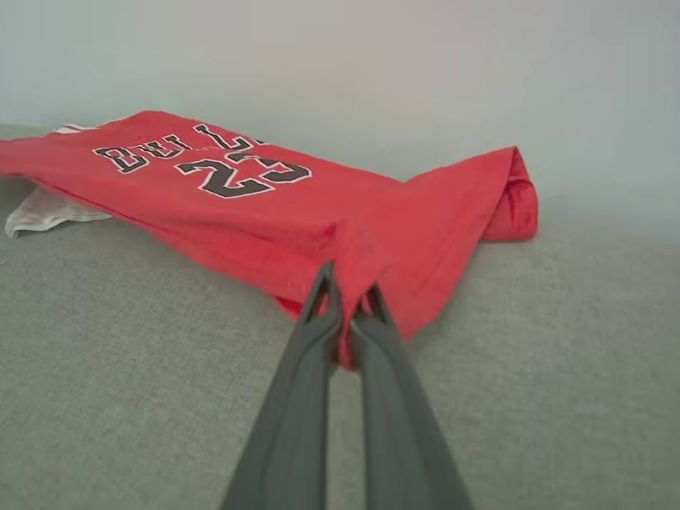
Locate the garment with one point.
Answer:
(256,205)

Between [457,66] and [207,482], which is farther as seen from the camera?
[457,66]

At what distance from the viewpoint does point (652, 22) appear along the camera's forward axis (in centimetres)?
25.2

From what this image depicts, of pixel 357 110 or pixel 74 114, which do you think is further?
pixel 74 114

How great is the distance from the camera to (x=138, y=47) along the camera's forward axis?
0.412m

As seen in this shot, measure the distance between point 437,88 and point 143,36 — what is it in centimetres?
34.6

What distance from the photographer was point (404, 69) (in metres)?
0.336

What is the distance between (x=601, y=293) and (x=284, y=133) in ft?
1.197

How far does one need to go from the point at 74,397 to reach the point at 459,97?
0.378 metres

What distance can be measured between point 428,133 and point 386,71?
0.257ft

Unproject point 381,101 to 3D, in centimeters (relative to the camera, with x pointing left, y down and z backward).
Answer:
(-4.4, -16.3, -36.7)

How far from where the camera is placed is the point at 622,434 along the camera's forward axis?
155 mm

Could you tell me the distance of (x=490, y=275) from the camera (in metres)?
0.224

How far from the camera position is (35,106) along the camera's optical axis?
55.8 cm

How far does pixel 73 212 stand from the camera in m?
0.265

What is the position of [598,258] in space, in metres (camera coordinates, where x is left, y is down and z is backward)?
(-0.179, 0.002, -0.237)

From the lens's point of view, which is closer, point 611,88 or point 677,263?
point 677,263

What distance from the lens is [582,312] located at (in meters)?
0.203
